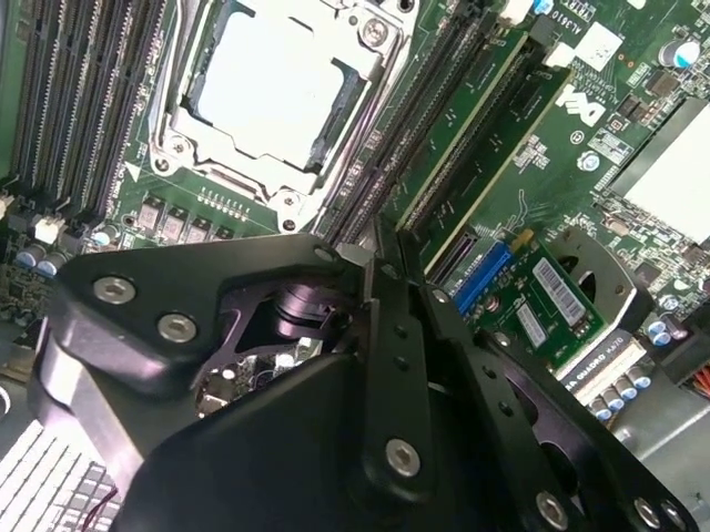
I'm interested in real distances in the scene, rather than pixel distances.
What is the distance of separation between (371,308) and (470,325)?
10.1cm

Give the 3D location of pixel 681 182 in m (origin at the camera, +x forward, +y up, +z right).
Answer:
(0.168, 0.031, 0.127)

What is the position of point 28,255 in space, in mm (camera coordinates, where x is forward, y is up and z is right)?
(188, 3, -141)

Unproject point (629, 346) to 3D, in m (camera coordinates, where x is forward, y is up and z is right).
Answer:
(0.206, -0.040, 0.131)

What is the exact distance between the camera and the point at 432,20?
0.488 feet

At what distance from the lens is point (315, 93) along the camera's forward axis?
6.12 inches

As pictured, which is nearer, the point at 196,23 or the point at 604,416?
the point at 196,23

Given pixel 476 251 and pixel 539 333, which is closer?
pixel 539 333

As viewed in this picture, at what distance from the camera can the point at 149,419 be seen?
0.215 ft

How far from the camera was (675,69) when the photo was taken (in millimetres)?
156

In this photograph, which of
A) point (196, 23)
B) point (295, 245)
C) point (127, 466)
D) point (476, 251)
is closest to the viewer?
point (127, 466)

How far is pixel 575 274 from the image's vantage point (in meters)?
0.15

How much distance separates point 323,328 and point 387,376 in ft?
0.13

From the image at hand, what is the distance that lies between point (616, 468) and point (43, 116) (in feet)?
0.70

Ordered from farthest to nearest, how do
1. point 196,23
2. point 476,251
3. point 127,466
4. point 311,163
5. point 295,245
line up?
point 476,251 > point 311,163 > point 196,23 > point 295,245 > point 127,466

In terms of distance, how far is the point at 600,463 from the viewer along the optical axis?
0.285 feet

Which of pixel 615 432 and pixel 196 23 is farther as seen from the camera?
pixel 615 432

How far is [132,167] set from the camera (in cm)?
17.6

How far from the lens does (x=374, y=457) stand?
62 millimetres

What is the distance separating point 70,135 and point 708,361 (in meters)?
0.29

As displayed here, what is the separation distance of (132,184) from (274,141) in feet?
0.21

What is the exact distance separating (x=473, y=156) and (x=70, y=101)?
151mm

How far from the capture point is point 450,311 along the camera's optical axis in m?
0.12
